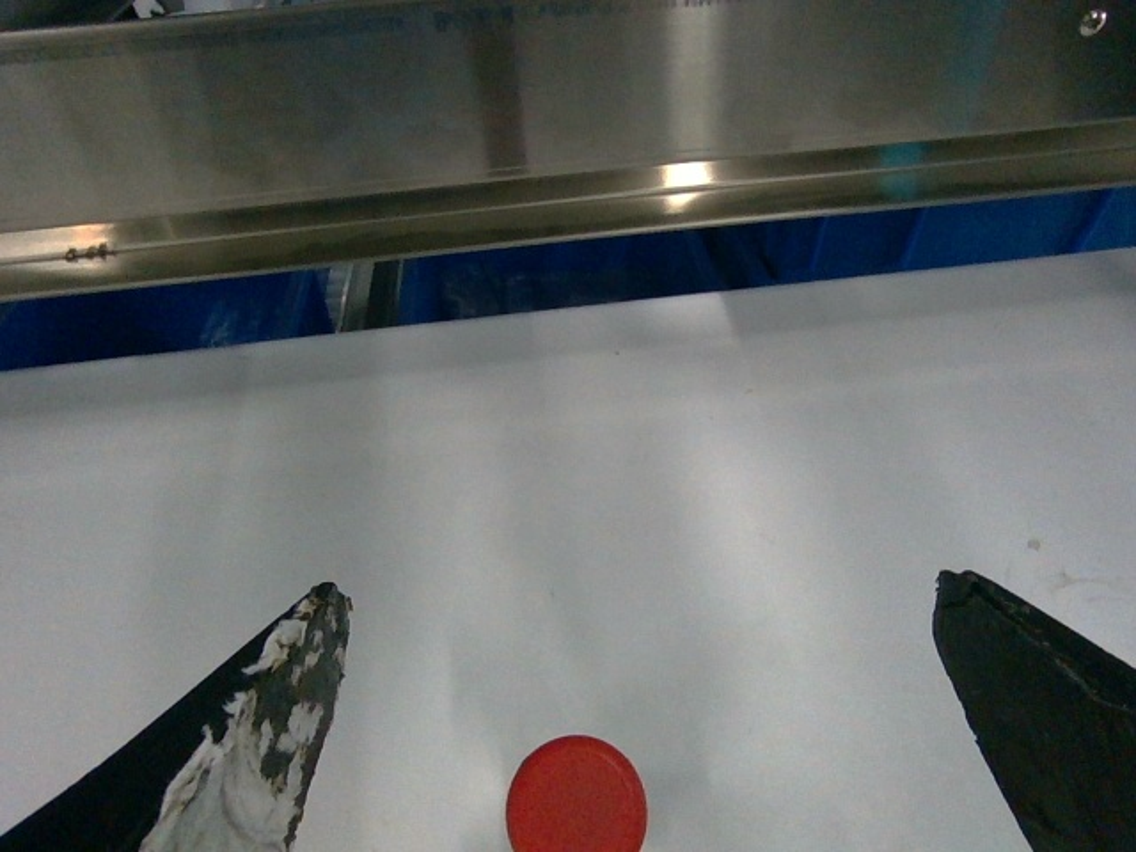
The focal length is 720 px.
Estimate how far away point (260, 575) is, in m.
0.311
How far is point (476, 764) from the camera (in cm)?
26.6
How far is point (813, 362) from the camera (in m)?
0.373
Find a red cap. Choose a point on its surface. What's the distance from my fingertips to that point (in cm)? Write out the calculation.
Where the fingertips would meet: pixel (644, 605), depth ≈ 10.0 cm
Red cap: pixel (577, 801), depth ≈ 18.9 cm
Ahead = object depth − fingertip depth = 18.9 − 10.0 = 8.9 cm
Right of the fingertips ≈ -1.0 cm
Down from the fingertips ≈ 7.2 cm
Distance = √(ahead² + right² + down²) = √(8.9² + (-1.0)² + 7.2²) = 11.5 cm
